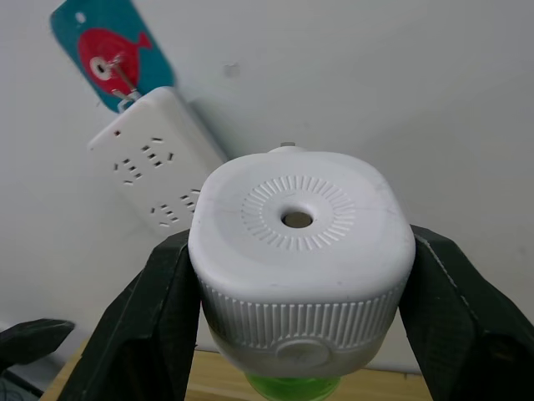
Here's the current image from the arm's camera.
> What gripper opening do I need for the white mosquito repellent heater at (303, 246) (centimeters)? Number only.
5.0
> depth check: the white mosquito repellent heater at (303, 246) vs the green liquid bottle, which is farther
green liquid bottle
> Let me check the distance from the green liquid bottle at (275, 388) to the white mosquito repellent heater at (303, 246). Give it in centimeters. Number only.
5.0
